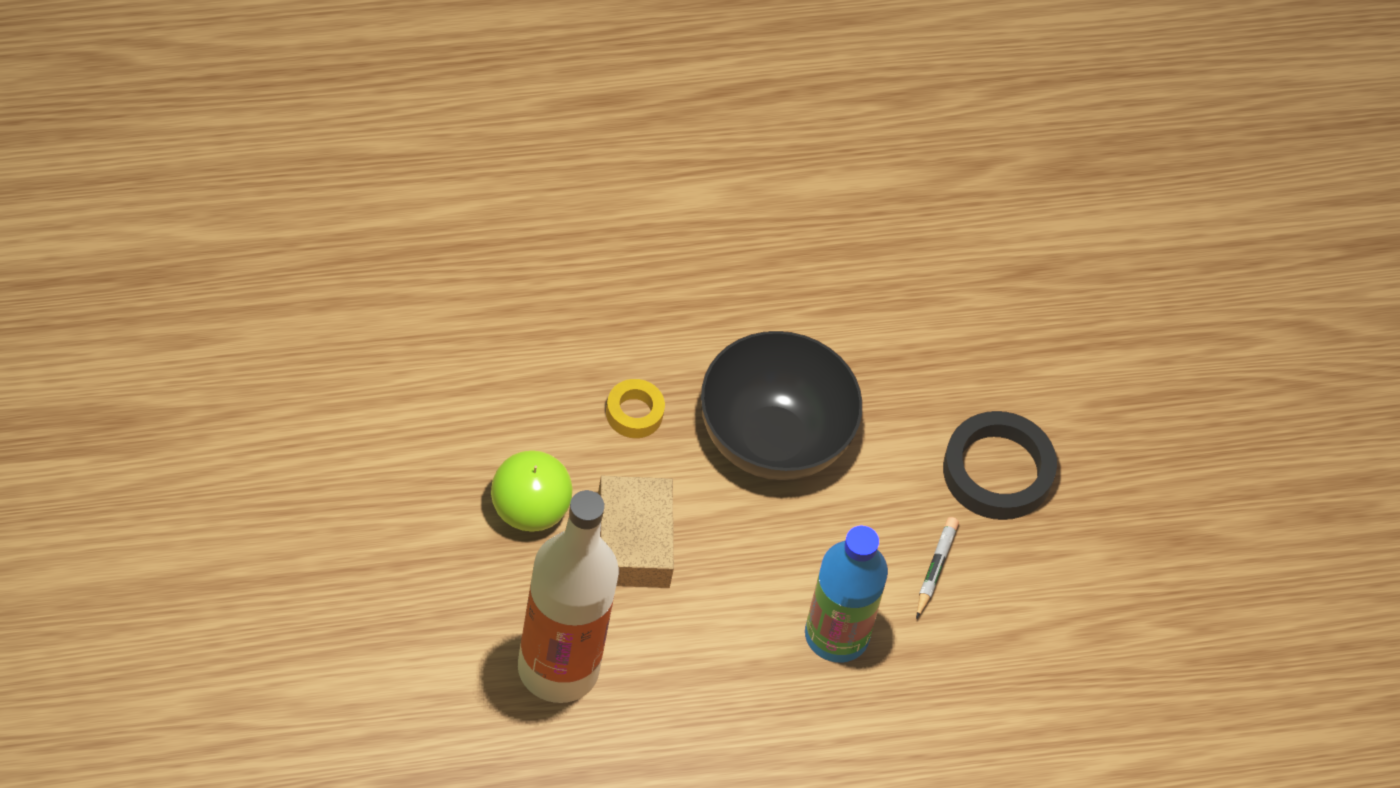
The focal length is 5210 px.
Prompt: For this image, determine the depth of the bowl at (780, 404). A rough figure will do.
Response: approximately 16 feet

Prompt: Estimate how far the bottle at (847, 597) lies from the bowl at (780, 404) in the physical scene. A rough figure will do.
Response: approximately 1 foot

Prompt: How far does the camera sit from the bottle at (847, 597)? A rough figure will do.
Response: approximately 16 feet

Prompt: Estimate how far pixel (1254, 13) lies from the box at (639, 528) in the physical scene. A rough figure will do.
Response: approximately 3 feet

